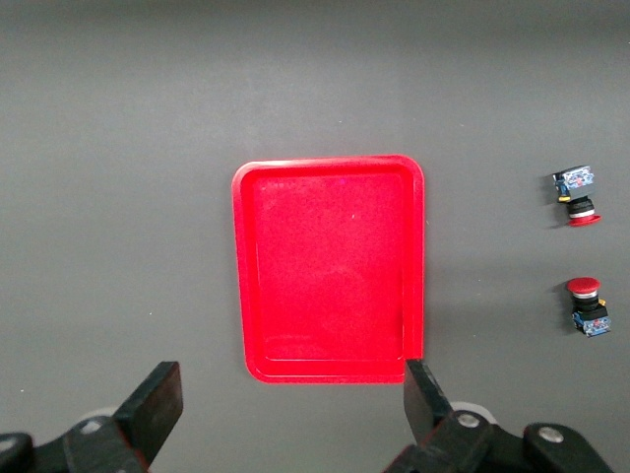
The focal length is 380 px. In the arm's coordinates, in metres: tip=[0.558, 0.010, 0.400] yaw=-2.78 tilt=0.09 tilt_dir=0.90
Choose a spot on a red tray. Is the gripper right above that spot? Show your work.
Red tray: pixel (329, 227)
Where the gripper would land: (333, 245)
Gap right in the image ≈ -0.006 m
Gap up in the image ≈ 0.028 m
Image right, in the arm's axes = (cos(yaw), sin(yaw)) = (cos(-2.78), sin(-2.78)) = (-0.935, -0.354)
Image up, in the arm's axes = (-sin(yaw), cos(yaw)) = (0.354, -0.935)
Move = gap right · image right + gap up · image up = -0.006 · (-0.935, -0.354) + 0.028 · (0.354, -0.935) = (0.016, -0.024) m
Goal = tip + move = (0.558, 0.010) + (0.016, -0.024) = (0.574, -0.014) m
Length of the move = √(0.016² + (-0.024)²) = 0.029 m
Lined up (within 0.02 m)? 0.029 ≥ 0.02, so no
